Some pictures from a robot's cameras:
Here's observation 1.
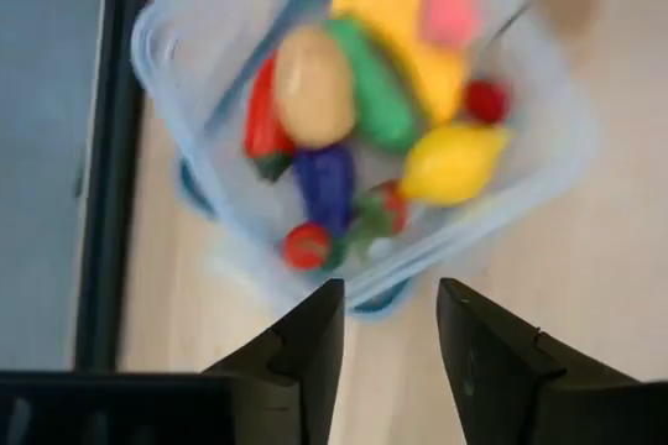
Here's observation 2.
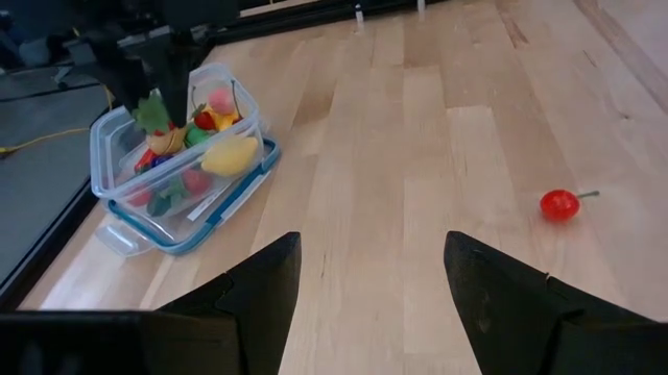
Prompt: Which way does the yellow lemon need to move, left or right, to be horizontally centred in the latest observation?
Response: right

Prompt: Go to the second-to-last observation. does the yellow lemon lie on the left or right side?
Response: right

